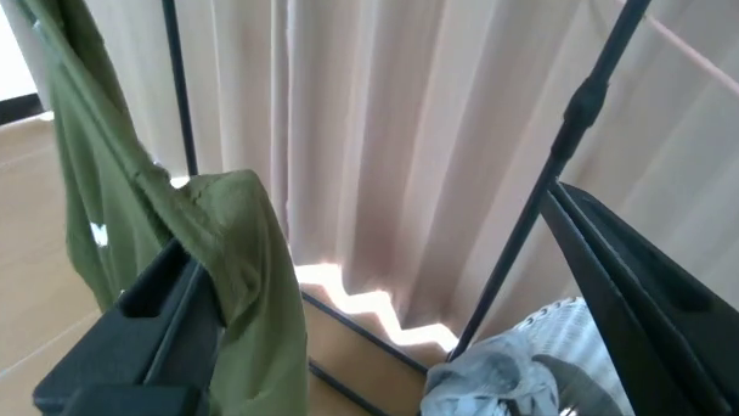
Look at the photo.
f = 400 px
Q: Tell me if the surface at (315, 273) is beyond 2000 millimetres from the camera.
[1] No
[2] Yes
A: 1
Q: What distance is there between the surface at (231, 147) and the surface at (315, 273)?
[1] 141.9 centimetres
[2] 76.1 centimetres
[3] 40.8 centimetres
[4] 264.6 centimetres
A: 3
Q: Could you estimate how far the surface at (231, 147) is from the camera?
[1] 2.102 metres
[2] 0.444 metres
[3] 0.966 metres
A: 3
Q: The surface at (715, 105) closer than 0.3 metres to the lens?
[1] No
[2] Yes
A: 1
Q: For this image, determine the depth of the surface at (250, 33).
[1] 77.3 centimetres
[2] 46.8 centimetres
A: 1
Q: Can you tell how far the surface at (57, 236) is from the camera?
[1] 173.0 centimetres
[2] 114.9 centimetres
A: 2
